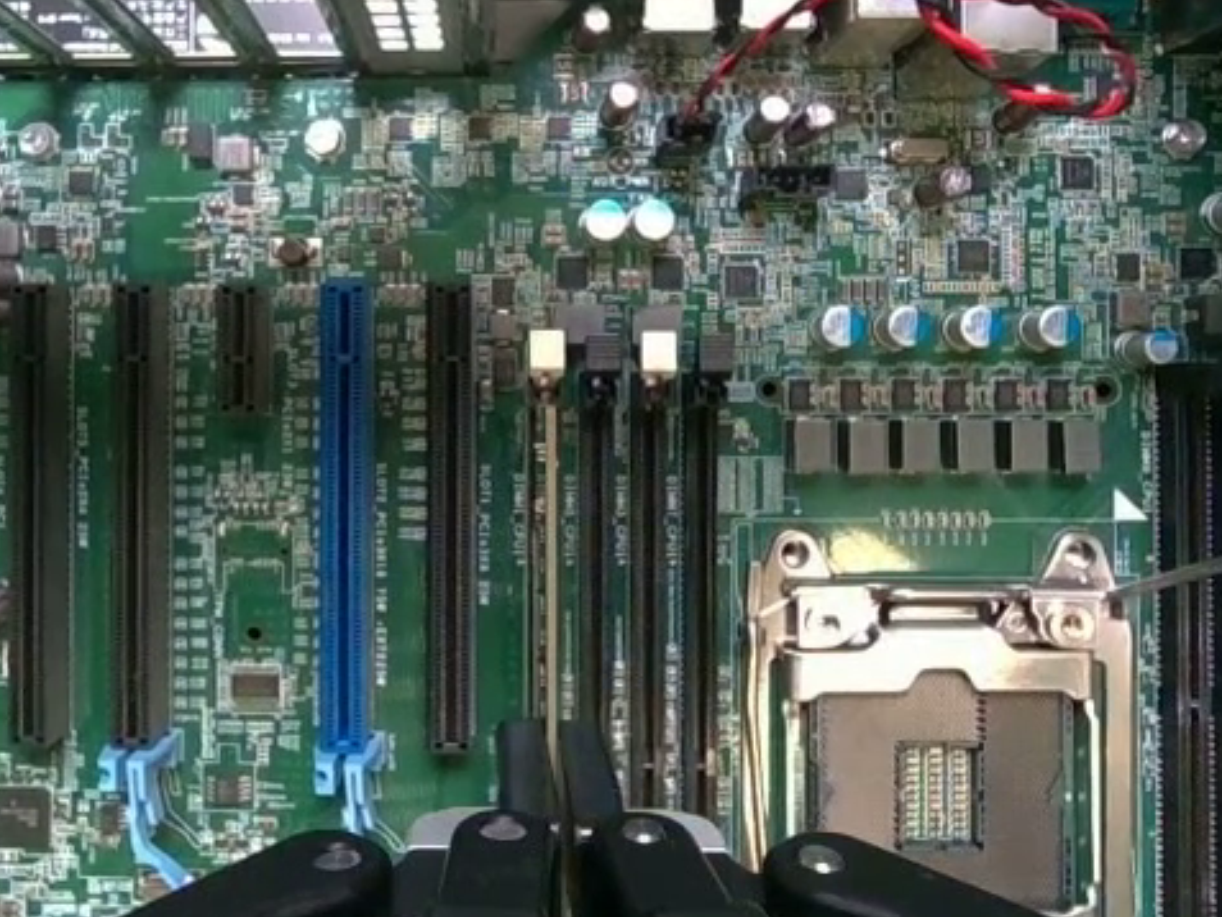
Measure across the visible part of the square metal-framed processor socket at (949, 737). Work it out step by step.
Actual size ≈ 7.7 cm
Edges: (746, 737), (1131, 737)
Size in the image = 1131 - 746 = 385 px
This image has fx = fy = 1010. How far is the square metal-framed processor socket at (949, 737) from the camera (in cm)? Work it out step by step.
Distance = focal length * actual size / size in the image = 1010 * 7.7 / 385 = 20.2 cm
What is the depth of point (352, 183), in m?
0.204
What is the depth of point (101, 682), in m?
0.202
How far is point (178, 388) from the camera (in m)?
0.204
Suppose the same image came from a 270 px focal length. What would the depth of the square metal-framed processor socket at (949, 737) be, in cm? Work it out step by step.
Distance = focal length * actual size / size in the image = 270 * 7.7 / 385 = 5.4 cm
